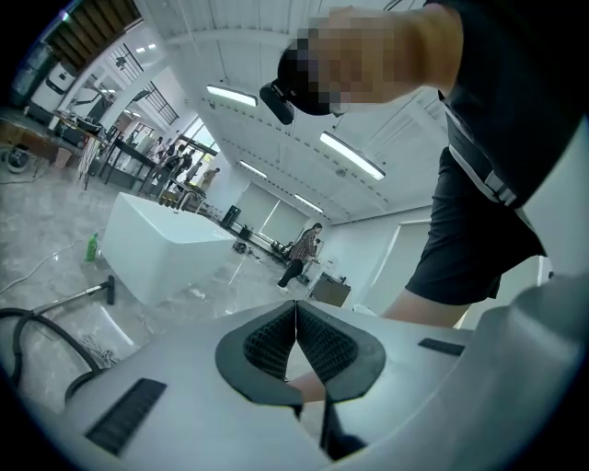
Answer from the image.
> Is the spot at (276, 288) more than 100 centimetres from where the picture was taken? Return a boolean.
true
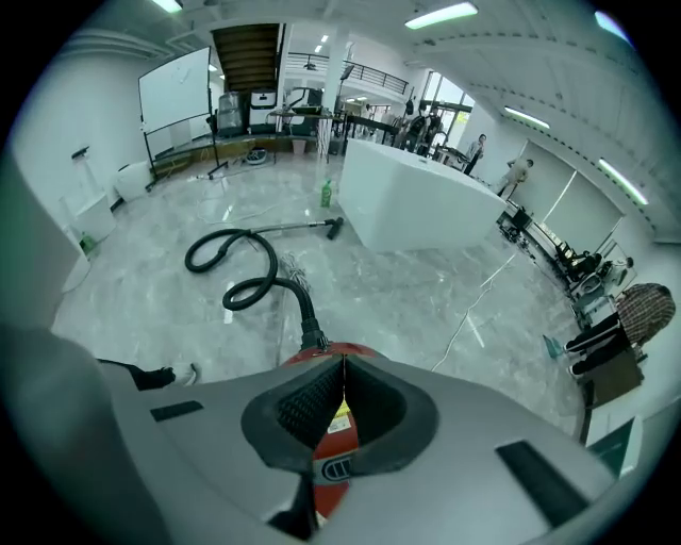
> Is the spot at (324, 276) more than 200 centimetres from where the picture was taken? Return a boolean.
false
